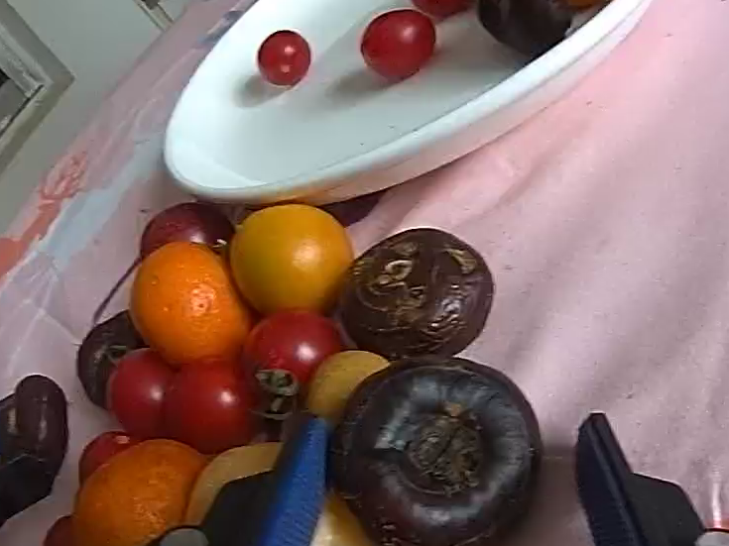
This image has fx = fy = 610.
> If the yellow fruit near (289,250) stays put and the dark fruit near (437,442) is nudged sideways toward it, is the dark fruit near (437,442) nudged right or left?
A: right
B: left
B
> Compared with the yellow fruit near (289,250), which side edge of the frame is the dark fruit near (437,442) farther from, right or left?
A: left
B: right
A
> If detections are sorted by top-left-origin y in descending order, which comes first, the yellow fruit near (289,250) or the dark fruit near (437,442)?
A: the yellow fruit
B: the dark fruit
B
